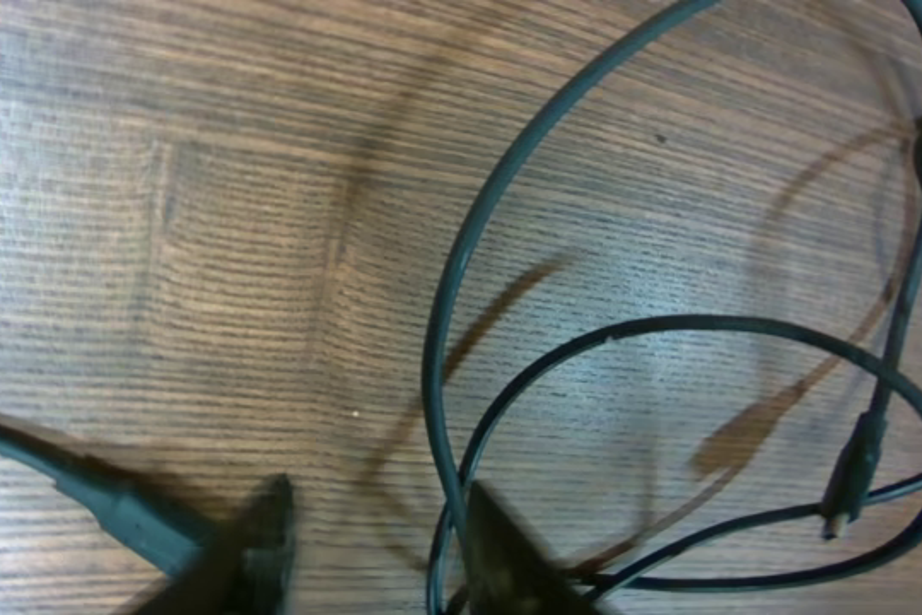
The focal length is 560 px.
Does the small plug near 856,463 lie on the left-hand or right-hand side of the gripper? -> right
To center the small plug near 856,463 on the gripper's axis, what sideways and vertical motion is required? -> The gripper should go 5.4 inches right and 1.5 inches down.
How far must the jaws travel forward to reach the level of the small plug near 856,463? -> Looks like 2.1 inches.
